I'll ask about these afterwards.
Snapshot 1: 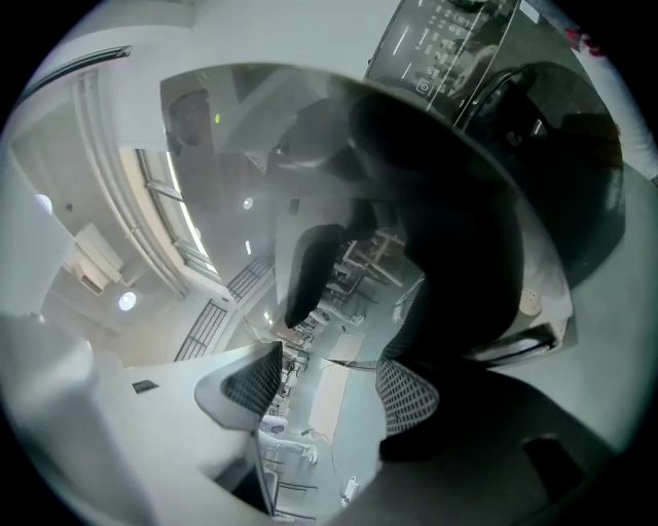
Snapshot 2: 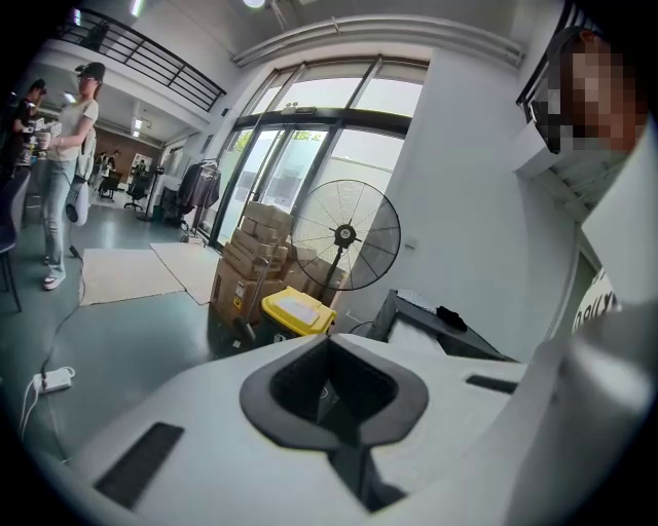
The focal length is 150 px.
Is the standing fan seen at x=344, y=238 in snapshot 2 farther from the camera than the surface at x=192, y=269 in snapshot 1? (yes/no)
No
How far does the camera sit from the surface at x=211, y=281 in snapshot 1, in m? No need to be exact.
~3.9 metres
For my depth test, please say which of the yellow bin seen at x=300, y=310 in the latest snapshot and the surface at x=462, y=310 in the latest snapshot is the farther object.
The surface at x=462, y=310 in the latest snapshot
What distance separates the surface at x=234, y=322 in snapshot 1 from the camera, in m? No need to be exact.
~4.3 metres
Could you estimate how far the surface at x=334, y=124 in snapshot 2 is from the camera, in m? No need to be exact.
~1.8 metres
